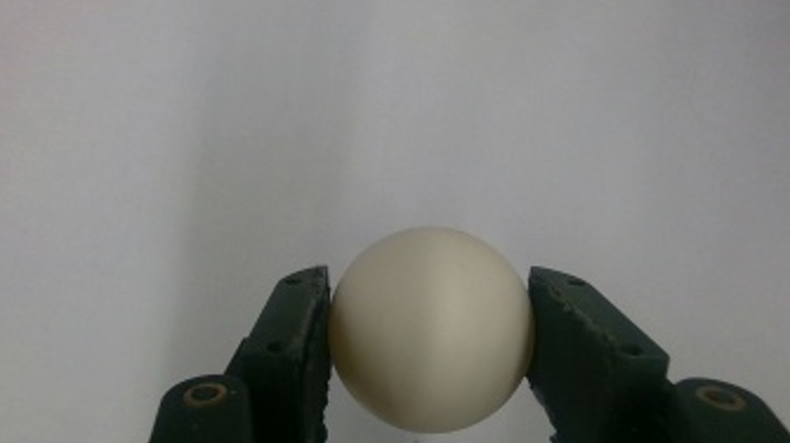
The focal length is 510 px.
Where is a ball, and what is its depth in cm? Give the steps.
Location: (430, 319)
Endpoints: (430, 229), (430, 432)
Span in the image = 432 - 229 = 203 px
Physical span: about 3.3 cm
Depth = focal length * physical span / span in the image = 510 * 3.3 / 203 = 8.3 cm
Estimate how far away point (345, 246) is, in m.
0.192
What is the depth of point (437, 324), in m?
0.078
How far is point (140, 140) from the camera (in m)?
0.210
